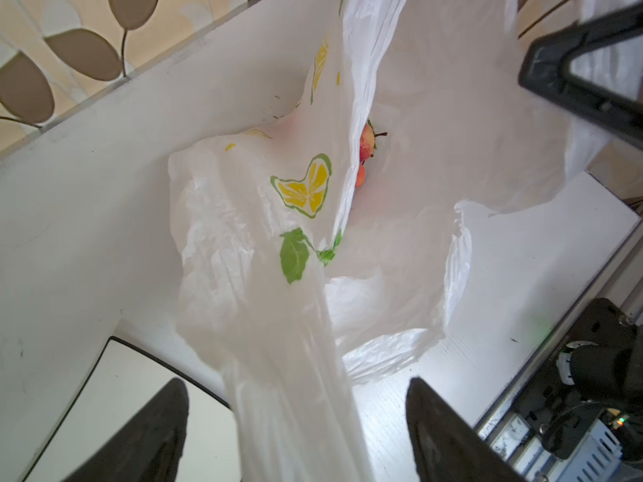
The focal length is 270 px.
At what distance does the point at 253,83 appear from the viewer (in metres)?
0.454

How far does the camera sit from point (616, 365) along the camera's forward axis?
31.3cm

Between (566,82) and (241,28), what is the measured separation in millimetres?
546

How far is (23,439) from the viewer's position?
286 mm

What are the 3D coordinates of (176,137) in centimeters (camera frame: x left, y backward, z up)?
(23.4, -41.2, 15.5)

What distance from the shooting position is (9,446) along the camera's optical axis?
0.283 meters

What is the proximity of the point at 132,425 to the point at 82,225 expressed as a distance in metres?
0.423

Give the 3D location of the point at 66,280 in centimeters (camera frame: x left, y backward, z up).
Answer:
(35.0, -33.7, -5.1)

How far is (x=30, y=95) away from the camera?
14.85 inches

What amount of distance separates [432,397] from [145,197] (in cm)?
43.3

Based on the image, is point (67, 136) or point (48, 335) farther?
point (67, 136)

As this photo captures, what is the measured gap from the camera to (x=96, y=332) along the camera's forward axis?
1.065ft

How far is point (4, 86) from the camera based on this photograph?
1.148 ft

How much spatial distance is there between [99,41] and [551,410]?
79.4 cm

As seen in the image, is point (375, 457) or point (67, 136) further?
point (67, 136)

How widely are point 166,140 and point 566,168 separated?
469 mm

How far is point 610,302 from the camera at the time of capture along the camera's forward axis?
0.397 m

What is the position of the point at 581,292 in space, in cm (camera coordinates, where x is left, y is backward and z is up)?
(-35.8, -40.6, -6.6)

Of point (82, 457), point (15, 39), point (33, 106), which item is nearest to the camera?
point (82, 457)

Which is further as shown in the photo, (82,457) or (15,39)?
(15,39)

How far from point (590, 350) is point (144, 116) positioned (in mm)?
687

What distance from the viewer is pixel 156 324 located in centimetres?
33.5

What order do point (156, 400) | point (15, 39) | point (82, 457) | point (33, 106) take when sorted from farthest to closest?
point (33, 106)
point (15, 39)
point (82, 457)
point (156, 400)
